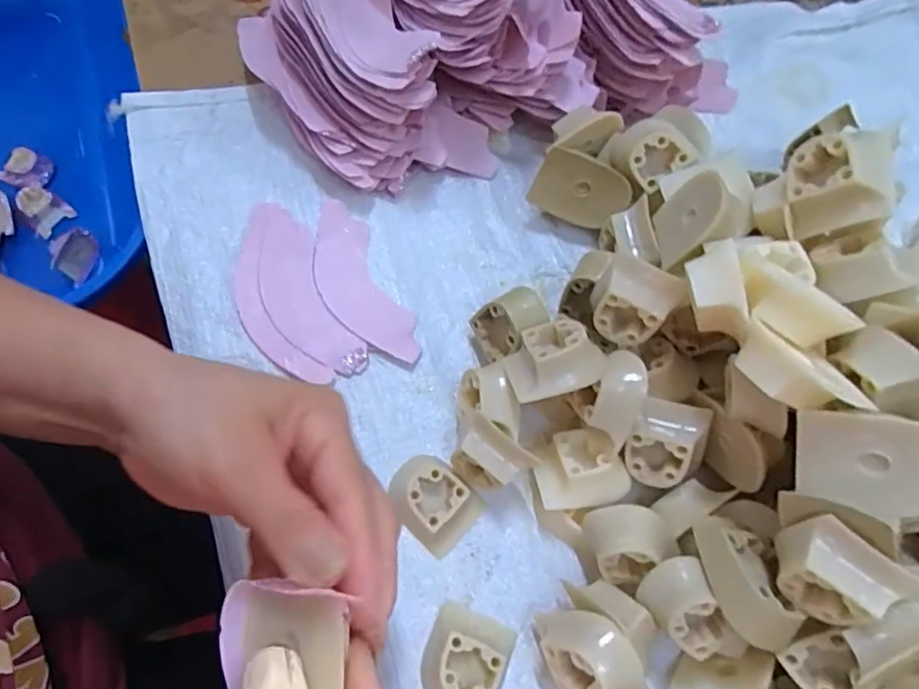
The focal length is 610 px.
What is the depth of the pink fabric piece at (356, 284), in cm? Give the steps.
Edges: (324, 204), (410, 367)
Physical size ≈ 11.7 cm
Apparent size = √((410 − 324)² + (367 − 204)²) = 184 px
Distance = focal length × physical size / apparent size = 610 × 11.7 / 184 = 38.8 cm
